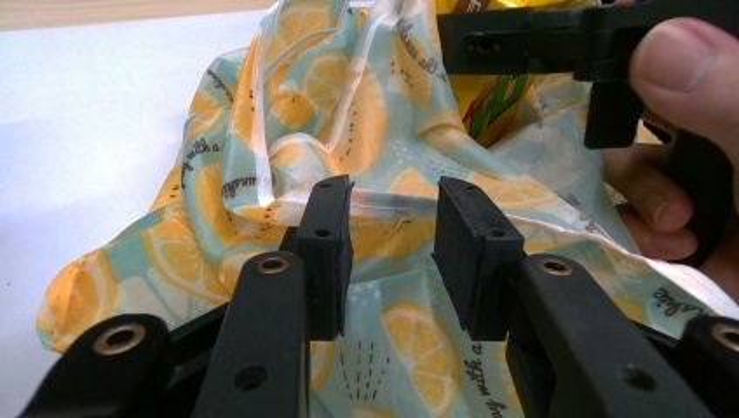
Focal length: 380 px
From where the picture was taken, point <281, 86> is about 15.7 cm away.
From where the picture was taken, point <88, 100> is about 21.4 cm away.
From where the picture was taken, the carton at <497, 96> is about 18.0 cm away.
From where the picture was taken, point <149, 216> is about 13.2 cm away.
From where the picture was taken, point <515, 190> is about 14.4 cm away.
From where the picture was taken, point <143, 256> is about 11.3 cm away.
